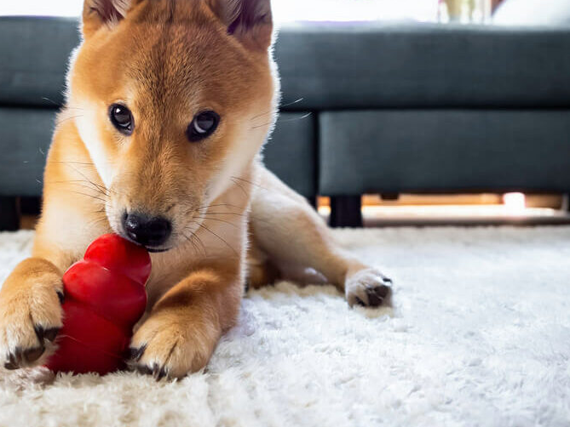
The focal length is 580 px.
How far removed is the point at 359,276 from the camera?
1224mm

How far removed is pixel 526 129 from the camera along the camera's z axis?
242 centimetres

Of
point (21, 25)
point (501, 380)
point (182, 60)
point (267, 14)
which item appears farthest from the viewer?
point (21, 25)

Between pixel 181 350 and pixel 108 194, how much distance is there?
261mm

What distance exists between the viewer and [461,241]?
213 centimetres

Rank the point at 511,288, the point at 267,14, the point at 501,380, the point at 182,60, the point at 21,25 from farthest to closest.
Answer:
the point at 21,25
the point at 511,288
the point at 267,14
the point at 182,60
the point at 501,380

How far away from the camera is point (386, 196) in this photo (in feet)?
12.1

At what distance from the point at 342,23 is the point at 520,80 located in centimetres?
77

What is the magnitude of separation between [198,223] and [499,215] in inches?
113

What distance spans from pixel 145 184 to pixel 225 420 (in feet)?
1.12

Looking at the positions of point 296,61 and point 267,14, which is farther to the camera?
point 296,61

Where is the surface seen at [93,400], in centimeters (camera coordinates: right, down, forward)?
(-22, 21, 65)

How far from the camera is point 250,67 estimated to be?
1042 millimetres

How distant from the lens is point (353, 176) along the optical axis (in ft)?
7.86

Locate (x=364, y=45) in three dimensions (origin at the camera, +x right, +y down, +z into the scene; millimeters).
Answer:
(320, -681, 2344)

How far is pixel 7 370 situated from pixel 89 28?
61 centimetres

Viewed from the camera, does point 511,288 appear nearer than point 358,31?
Yes

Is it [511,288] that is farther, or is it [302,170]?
[302,170]

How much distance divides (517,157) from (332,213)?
0.81 meters

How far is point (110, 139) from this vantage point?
0.91m

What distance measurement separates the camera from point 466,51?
2.38 metres

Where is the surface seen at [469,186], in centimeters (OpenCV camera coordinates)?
(78, -11, 244)

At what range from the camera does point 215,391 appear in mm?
702
